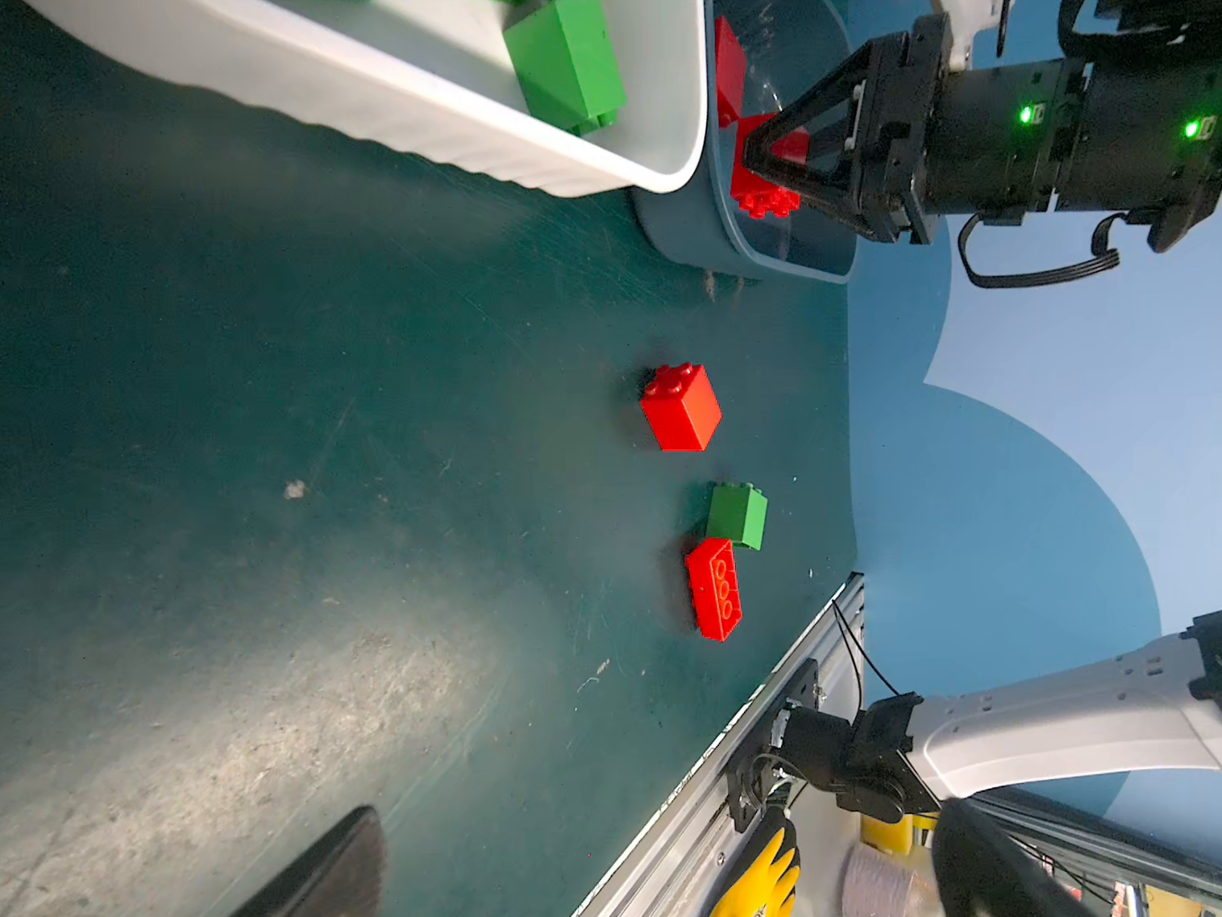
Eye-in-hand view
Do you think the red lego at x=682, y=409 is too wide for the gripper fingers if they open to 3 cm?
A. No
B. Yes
B
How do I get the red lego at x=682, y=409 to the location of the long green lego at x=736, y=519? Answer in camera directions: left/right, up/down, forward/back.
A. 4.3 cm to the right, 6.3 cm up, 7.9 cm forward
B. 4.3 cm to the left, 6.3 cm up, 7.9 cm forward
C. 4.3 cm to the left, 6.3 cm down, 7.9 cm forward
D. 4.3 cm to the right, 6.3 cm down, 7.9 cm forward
D
